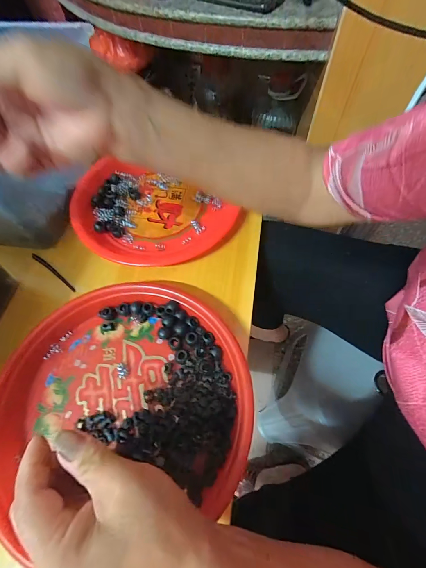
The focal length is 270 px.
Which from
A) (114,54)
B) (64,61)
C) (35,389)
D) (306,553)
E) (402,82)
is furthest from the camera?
(114,54)

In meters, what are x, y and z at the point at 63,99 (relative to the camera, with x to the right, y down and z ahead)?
(-0.096, -0.119, 0.172)

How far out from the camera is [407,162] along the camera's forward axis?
0.660 ft

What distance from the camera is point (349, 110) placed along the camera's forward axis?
55.7cm

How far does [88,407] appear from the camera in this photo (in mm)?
264

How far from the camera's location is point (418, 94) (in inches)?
19.65

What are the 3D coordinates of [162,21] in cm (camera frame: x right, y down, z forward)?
(-10.1, -52.7, 53.8)

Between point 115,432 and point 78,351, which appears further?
point 78,351

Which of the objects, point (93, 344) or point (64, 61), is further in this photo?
point (93, 344)

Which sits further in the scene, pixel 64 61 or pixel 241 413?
pixel 241 413

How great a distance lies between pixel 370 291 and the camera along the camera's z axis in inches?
17.03

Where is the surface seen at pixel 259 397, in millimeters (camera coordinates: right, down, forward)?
(126, 311, 734)

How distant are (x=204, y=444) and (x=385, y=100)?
2.266 feet

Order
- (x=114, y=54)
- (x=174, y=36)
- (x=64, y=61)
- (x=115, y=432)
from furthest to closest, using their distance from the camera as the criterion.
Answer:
1. (x=114, y=54)
2. (x=174, y=36)
3. (x=115, y=432)
4. (x=64, y=61)

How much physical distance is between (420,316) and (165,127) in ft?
0.845

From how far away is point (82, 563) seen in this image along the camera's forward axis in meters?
0.129

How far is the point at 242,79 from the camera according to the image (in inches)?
36.34

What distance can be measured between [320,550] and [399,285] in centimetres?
35.9

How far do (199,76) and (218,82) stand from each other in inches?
2.89

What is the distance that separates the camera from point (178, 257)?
0.333 meters

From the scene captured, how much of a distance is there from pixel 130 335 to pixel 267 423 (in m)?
0.501

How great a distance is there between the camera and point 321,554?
19.3 cm

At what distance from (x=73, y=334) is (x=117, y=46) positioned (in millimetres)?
864
